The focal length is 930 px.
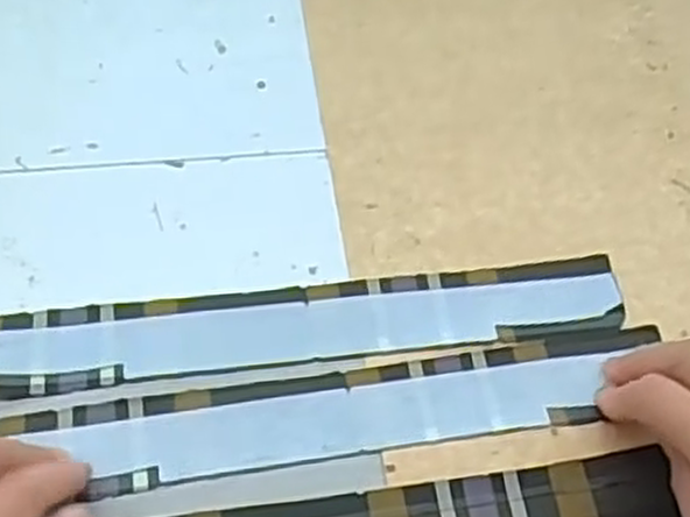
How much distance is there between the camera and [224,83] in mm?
446

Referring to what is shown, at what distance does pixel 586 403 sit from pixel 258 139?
7.29 inches

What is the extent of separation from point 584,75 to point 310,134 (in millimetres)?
143

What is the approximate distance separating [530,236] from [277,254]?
11.2 cm

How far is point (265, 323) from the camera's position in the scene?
1.233 ft

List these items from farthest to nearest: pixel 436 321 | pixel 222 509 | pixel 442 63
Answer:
pixel 442 63
pixel 436 321
pixel 222 509

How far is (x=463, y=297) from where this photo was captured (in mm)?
391

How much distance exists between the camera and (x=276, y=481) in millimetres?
342

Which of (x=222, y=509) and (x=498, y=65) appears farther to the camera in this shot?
(x=498, y=65)

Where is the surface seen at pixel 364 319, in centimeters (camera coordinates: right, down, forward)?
(0.8, 2.5, 38.1)

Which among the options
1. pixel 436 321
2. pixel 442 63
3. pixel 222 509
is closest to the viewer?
pixel 222 509

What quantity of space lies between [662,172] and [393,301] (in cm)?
14.9

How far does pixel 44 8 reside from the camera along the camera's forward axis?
1.506ft

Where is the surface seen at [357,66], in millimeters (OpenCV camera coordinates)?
(6, -93, 456)

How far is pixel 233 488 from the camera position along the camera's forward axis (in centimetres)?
33.8

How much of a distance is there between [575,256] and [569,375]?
0.060 meters

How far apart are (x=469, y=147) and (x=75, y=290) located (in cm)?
18.9

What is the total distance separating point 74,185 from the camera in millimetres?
405

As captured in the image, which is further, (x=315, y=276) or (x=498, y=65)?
(x=498, y=65)

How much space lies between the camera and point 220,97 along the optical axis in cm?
44.1

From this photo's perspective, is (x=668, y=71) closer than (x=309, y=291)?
No

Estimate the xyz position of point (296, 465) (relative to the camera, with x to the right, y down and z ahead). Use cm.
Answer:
(-1.8, 7.7, 34.6)

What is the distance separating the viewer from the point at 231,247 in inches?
15.68
